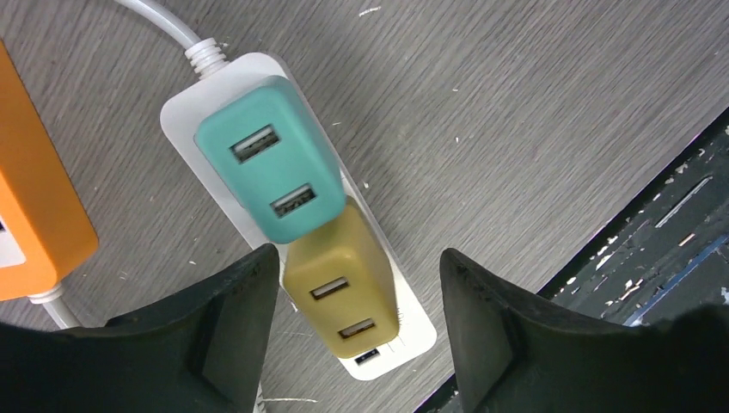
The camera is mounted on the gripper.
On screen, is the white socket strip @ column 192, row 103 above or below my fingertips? above
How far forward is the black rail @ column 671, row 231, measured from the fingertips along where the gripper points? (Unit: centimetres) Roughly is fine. 5 cm
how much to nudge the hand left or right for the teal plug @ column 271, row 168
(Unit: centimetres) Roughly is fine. 2 cm left
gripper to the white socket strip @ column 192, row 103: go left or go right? left
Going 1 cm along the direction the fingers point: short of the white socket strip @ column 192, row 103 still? yes
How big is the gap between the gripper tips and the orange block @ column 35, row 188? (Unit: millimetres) 128 mm
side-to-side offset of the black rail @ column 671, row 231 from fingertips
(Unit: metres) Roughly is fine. 0.19 m right
